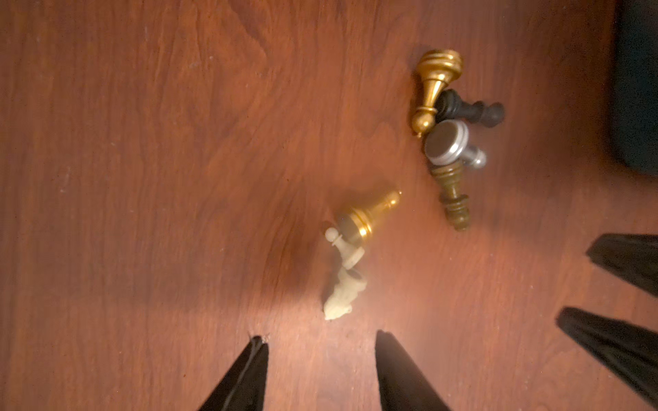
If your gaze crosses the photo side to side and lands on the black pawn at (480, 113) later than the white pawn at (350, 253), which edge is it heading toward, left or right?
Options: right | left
right
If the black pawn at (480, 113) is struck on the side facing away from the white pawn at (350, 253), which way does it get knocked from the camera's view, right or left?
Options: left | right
left
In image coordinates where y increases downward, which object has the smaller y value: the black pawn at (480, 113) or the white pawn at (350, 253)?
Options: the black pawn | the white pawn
the black pawn
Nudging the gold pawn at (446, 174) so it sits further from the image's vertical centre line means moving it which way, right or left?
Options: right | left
right
